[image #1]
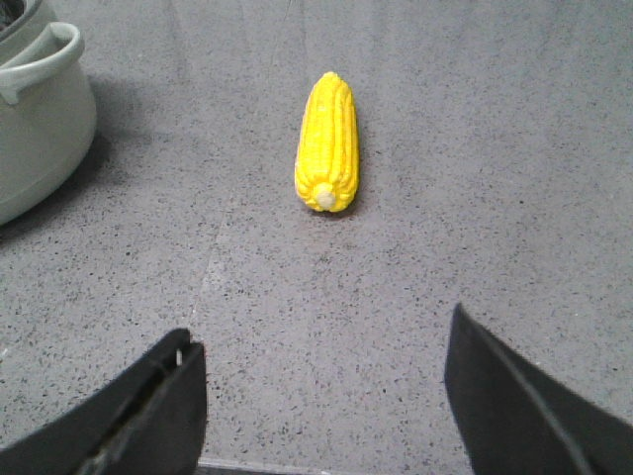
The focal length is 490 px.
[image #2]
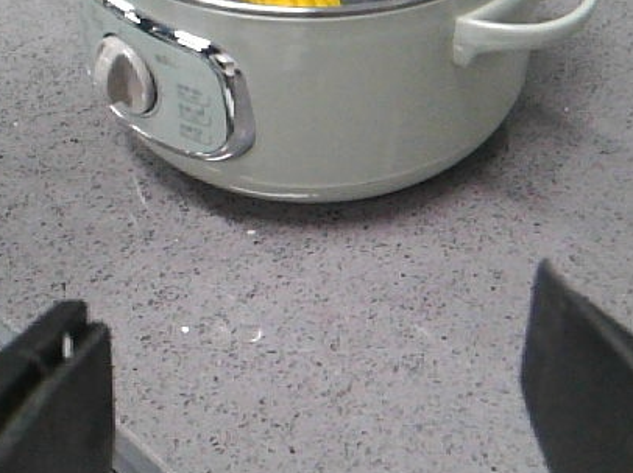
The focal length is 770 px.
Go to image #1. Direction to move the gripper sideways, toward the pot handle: left.
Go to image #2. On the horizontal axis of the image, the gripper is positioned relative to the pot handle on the left.
